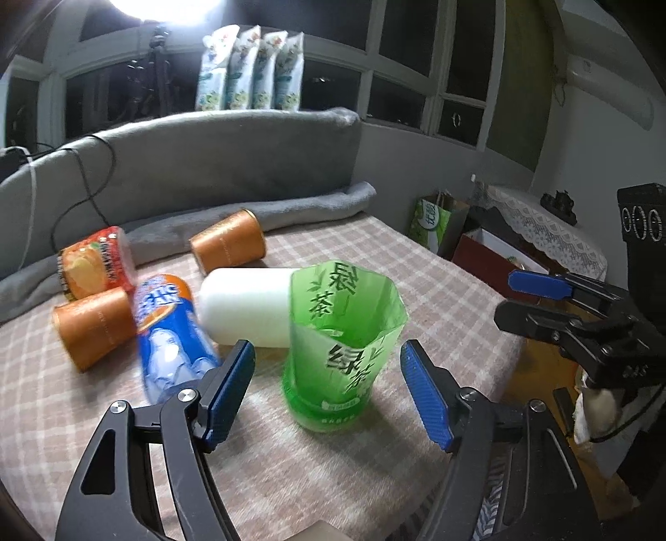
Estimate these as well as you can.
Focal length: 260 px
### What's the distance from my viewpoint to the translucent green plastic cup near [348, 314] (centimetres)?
around 16 cm

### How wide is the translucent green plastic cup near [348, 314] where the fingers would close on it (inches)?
around 2 in

